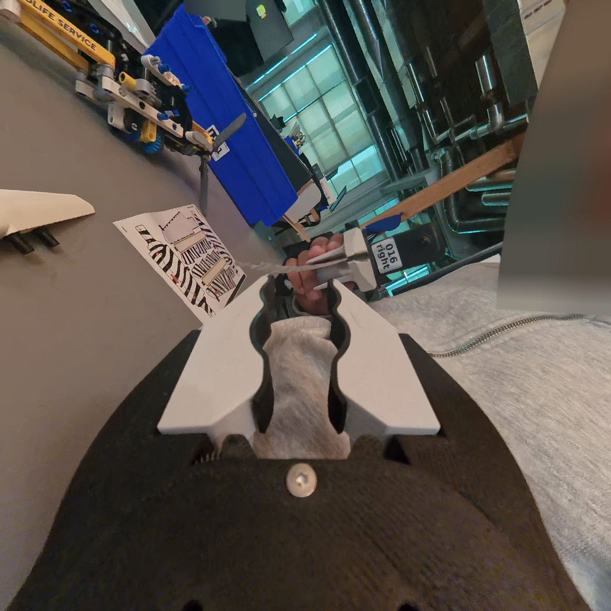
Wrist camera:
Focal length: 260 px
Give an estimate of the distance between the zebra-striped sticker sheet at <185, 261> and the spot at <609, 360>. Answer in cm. 31.1
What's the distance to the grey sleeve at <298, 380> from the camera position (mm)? 160
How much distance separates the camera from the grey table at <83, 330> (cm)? 12.3
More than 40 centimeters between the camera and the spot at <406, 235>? no
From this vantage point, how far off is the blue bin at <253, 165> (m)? 0.419
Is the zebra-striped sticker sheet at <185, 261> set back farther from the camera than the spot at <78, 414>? yes
